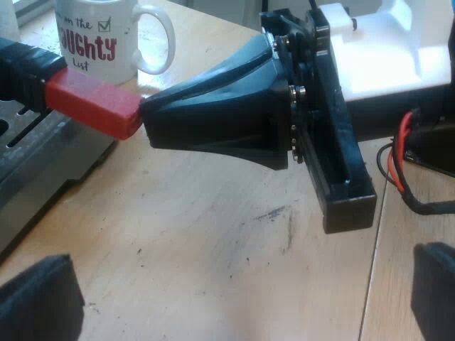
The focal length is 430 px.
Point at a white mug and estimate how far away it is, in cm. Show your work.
Location: (97, 28)
Edge pixels: (60, 42), (175, 42)
Size in the image = 175 - 60 = 115 px
True size ≈ 11.6 cm
Distance from the camera = focal length × true size / size in the image = 430 × 11.6 / 115 = 43.4 cm
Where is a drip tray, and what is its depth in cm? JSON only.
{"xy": [50, 150], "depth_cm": 32.0}
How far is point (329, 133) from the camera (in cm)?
18.1
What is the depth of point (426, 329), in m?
0.114
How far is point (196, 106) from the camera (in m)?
0.212
